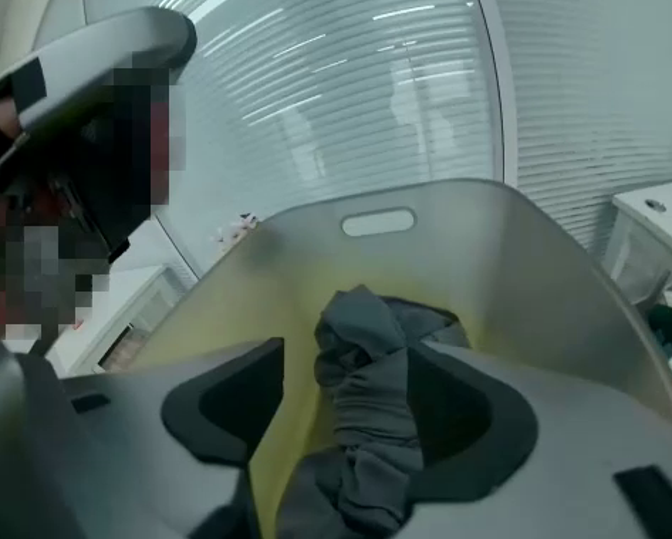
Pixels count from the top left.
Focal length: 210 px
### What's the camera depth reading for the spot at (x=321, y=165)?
The spot at (x=321, y=165) lies at roughly 18 inches from the camera.

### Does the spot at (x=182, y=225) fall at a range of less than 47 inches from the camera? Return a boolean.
True

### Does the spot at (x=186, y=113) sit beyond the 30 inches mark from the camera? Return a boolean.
False

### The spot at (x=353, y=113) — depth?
The scene depth at the spot at (x=353, y=113) is 14 inches.

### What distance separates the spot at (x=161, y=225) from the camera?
Along the camera's viewing axis, the spot at (x=161, y=225) is 26 inches out.

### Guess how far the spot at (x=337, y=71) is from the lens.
In this image, the depth of the spot at (x=337, y=71) is roughly 12 inches.

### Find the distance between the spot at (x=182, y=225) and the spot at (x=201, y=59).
Measured point to point, the spot at (x=182, y=225) and the spot at (x=201, y=59) are 22 inches apart.

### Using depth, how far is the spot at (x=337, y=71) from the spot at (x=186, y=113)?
A straight line from the spot at (x=337, y=71) to the spot at (x=186, y=113) would be 16 inches long.

